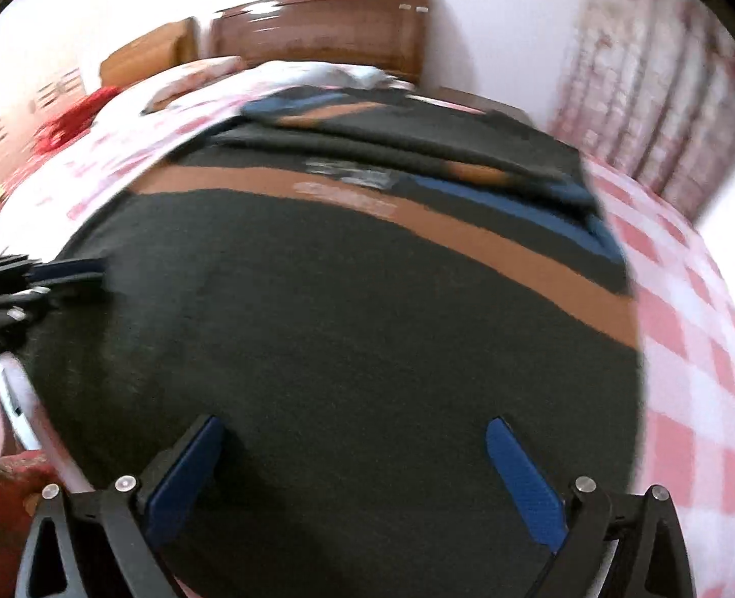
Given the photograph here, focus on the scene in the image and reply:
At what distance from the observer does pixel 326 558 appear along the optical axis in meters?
0.08

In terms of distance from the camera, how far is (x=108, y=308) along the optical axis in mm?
133

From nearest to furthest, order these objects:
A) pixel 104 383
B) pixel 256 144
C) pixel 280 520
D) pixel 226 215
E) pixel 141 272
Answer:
pixel 280 520 → pixel 104 383 → pixel 141 272 → pixel 226 215 → pixel 256 144

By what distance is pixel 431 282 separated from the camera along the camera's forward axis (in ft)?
0.49

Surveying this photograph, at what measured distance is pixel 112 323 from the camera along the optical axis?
0.13 m

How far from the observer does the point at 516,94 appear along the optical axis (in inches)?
51.25

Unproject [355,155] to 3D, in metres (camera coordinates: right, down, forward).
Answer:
(-0.008, -0.114, 0.231)

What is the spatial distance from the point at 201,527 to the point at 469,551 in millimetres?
96

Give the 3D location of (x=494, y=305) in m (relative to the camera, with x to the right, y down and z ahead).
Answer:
(0.062, 0.003, 0.144)

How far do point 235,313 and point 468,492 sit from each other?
12.2cm

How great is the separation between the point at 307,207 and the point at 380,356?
109 millimetres

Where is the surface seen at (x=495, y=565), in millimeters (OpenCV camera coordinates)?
(47, 92, 73)

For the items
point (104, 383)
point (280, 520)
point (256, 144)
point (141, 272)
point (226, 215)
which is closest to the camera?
point (280, 520)

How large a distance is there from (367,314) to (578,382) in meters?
0.10

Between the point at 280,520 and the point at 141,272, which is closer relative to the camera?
the point at 280,520

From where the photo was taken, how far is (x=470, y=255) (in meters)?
0.17

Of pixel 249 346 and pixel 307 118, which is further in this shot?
pixel 307 118

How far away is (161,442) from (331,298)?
98mm

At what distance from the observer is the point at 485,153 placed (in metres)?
0.22

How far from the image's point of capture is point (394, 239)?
169mm

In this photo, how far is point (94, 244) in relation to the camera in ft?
0.55

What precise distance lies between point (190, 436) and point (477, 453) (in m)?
0.10

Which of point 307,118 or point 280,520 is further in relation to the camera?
point 307,118
